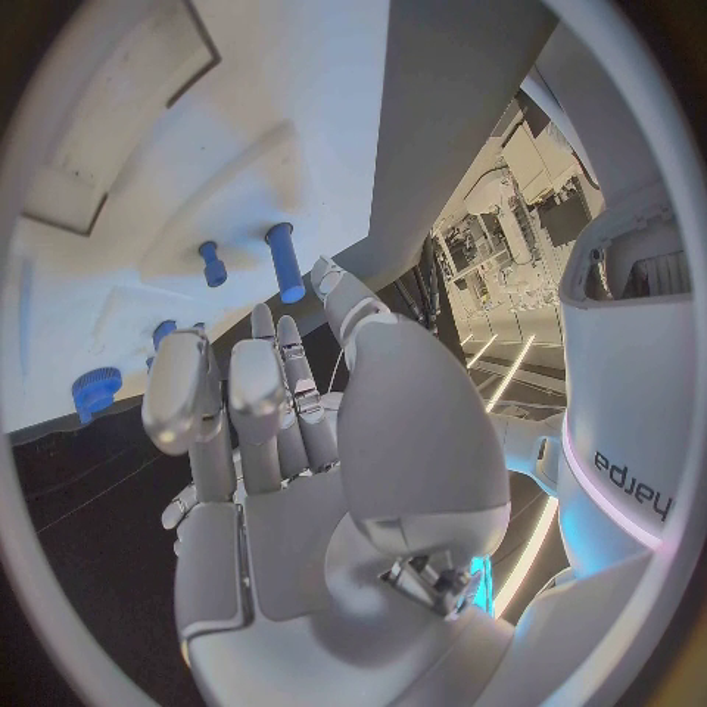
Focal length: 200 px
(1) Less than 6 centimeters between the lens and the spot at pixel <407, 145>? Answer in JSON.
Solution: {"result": false}
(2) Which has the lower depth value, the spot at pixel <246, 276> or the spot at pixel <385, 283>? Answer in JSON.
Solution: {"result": "spot at pixel <246, 276>"}
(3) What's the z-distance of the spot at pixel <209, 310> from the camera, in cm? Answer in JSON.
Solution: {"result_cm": 16.1}
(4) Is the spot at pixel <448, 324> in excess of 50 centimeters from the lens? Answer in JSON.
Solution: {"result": true}
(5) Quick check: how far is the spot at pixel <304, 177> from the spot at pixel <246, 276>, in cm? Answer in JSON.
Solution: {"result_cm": 8.8}
